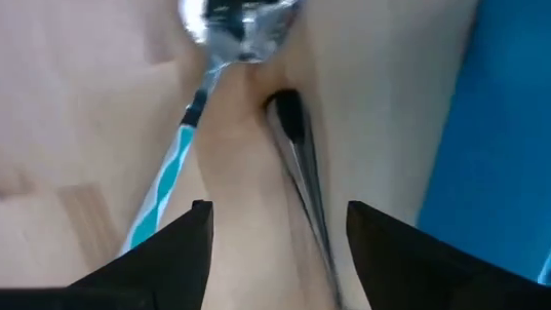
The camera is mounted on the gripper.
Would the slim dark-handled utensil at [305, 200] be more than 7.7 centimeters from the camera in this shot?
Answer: yes
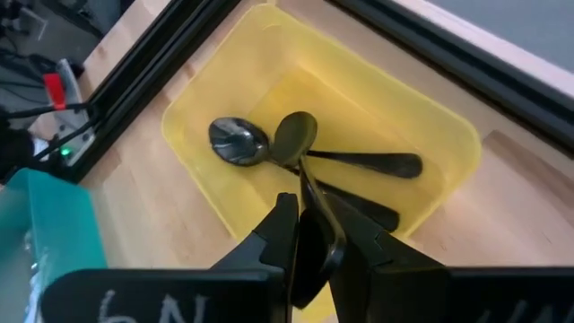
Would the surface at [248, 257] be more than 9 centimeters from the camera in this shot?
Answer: no
